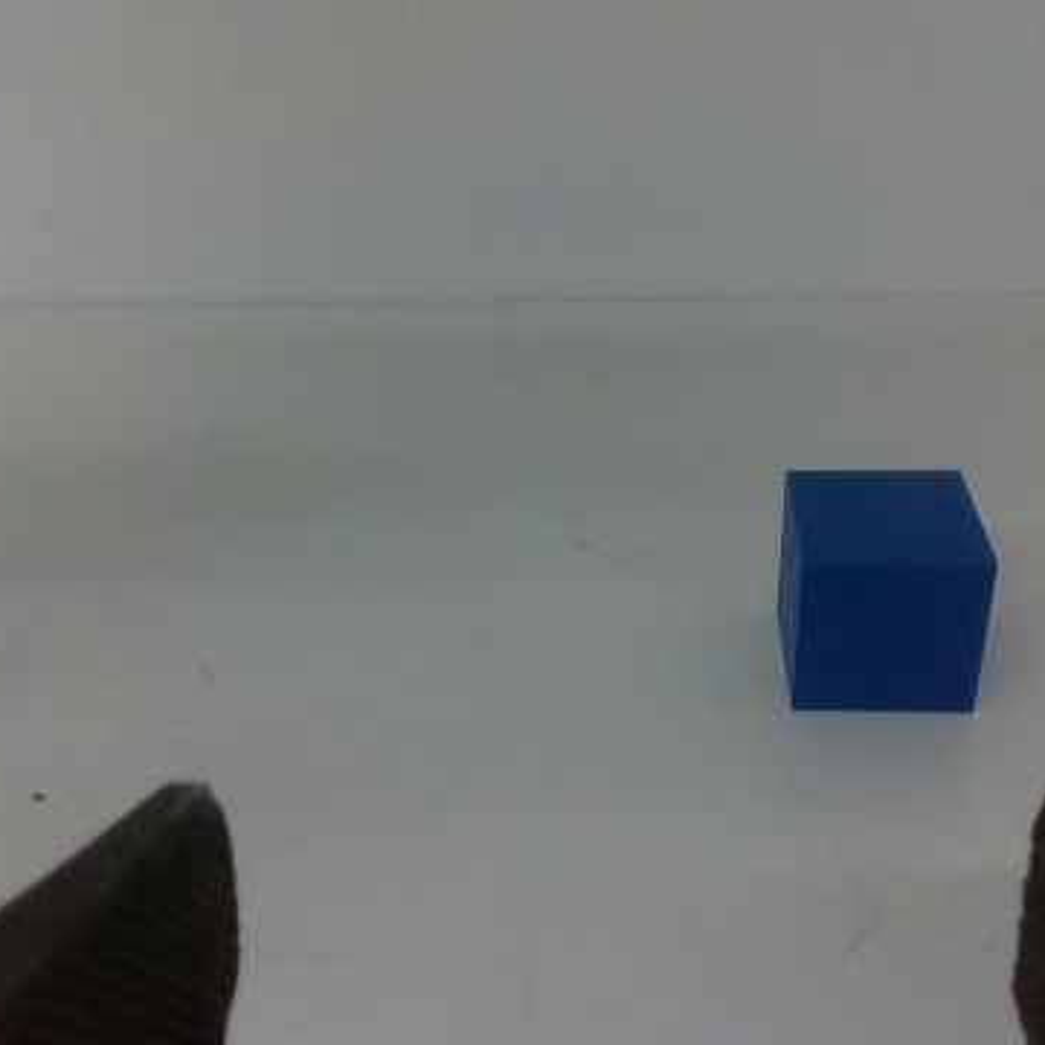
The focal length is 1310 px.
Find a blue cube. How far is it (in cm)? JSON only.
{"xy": [889, 555], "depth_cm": 35.2}
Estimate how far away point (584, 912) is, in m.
0.319
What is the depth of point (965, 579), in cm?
34.8
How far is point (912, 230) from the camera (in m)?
0.610
